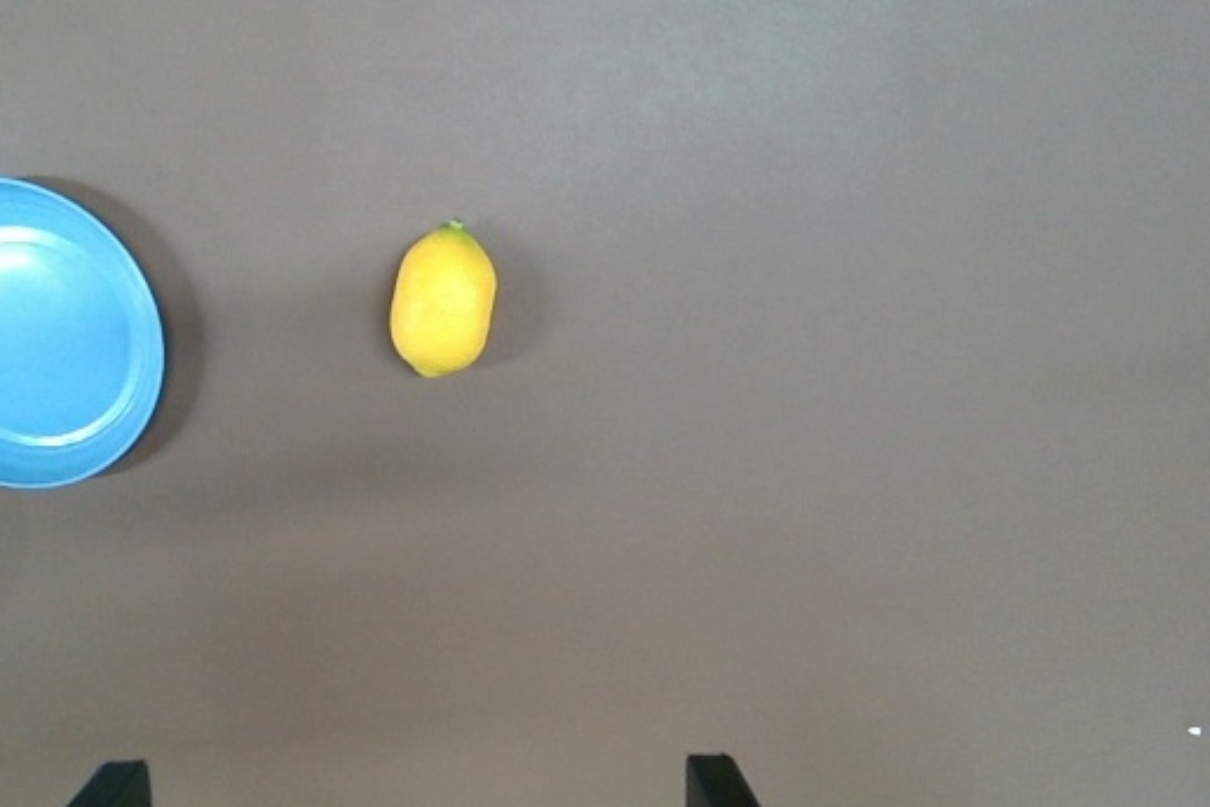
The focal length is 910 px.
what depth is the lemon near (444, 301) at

517 millimeters

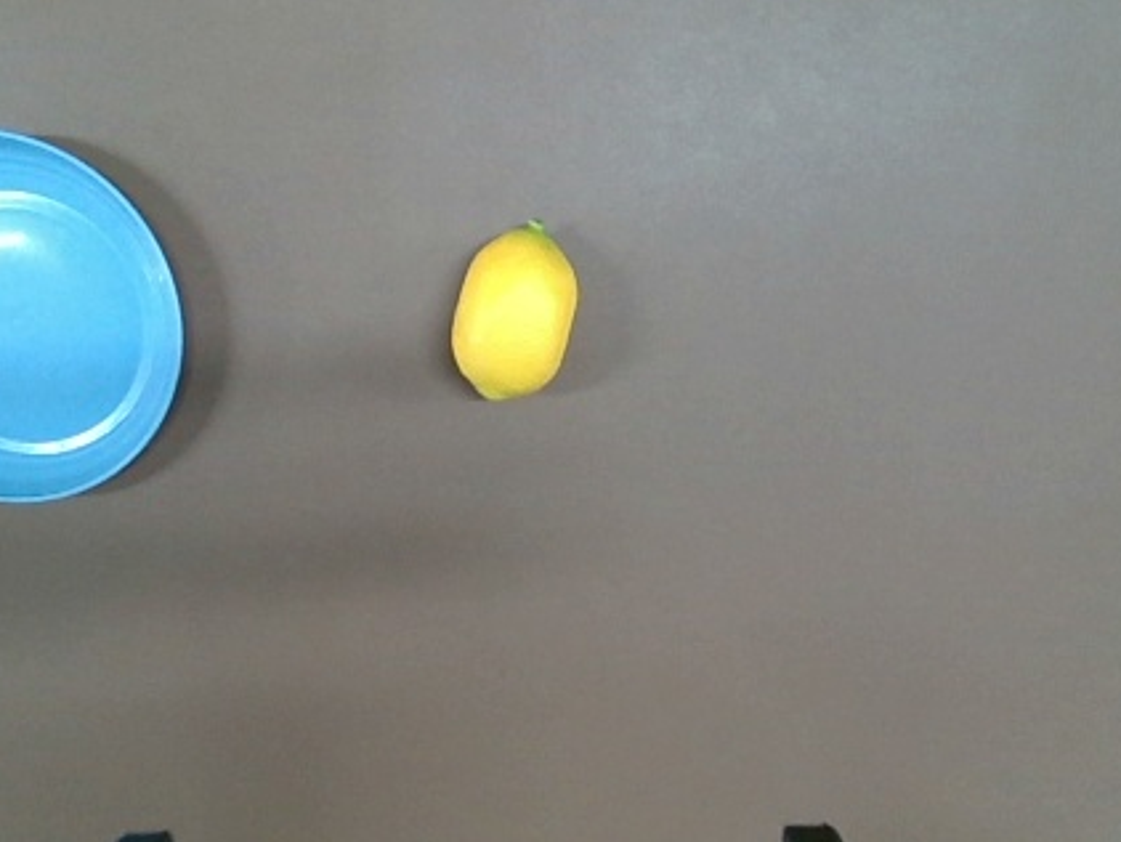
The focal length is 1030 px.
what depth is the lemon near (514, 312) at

505 millimeters

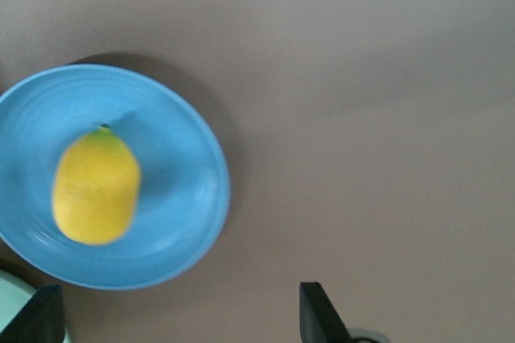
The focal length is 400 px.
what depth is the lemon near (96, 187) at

273 millimeters

